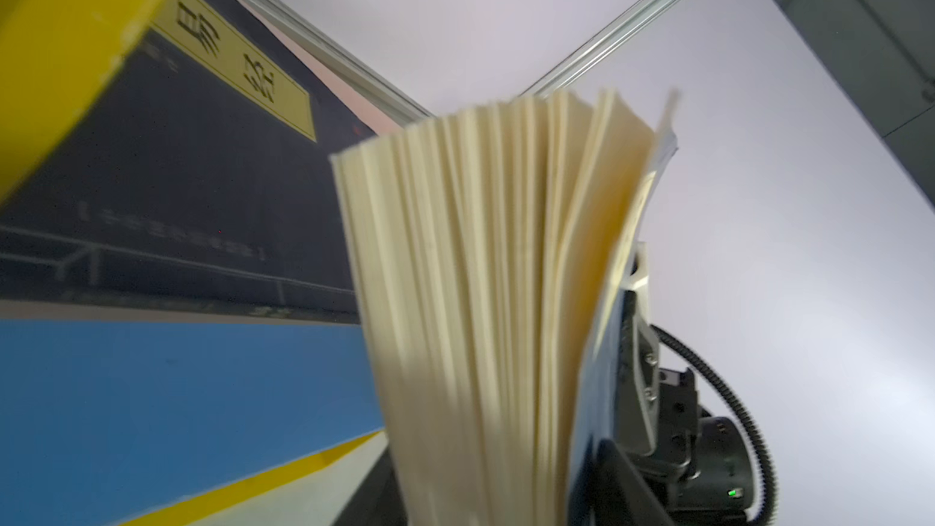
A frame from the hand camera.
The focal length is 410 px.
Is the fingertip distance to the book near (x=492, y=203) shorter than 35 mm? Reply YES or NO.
NO.
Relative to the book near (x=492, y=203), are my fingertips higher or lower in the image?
Lower.
